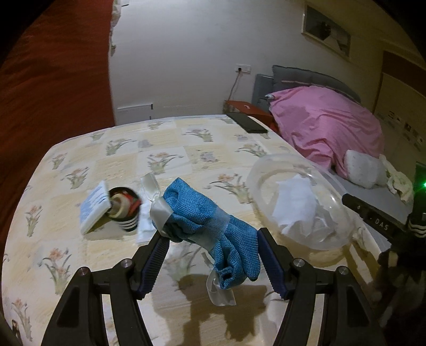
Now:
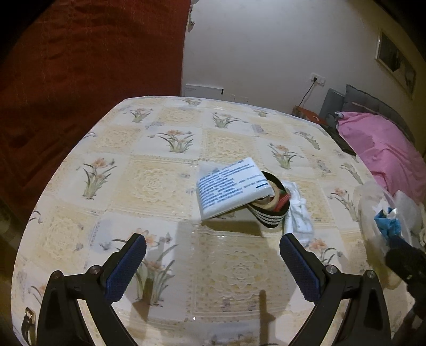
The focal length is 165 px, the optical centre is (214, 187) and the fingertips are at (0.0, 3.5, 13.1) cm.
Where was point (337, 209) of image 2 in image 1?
[215, 197]
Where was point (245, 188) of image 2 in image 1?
[94, 205]
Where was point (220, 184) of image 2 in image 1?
[85, 206]
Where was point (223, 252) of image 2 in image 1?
[95, 256]
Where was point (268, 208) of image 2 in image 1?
[117, 216]
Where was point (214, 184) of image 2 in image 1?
[84, 207]
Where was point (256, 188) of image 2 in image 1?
[98, 204]
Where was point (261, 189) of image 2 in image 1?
[100, 204]
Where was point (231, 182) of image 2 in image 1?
[89, 203]
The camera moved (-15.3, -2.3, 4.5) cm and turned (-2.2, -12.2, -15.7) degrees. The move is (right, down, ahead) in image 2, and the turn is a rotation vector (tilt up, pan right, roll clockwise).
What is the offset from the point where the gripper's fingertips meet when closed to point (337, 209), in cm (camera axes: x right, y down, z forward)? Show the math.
Same point in image 1: (215, 197)
Lens distortion: too large to triangulate
Depth by eye ~ 22.1 cm
Right of the camera ~ 21.0 cm
Down from the camera ~ 3.7 cm
From the fingertips = (right, down, depth) - fingertips = (21.0, 3.7, 22.1) - (0.0, 3.5, 13.1) = (21.0, 0.2, 9.0) cm
Would closing now pinch that exact spot? no
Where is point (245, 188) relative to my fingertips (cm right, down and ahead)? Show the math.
Same point in image 1: (94, 205)
Lens distortion: too large to triangulate
Depth by eye ~ 16.5 cm
Right of the camera = (x - centre x) * depth / focal length = (245 - 214) * 16.5 / 165 = 3.1 cm
Down from the camera = (y - centre y) * depth / focal length = (188 - 187) * 16.5 / 165 = 0.1 cm
From the fingertips = (right, down, depth) - fingertips = (3.1, 0.1, 16.5) - (0.0, 3.5, 13.1) = (3.1, -3.4, 3.4) cm
Would closing now pinch that exact spot? no
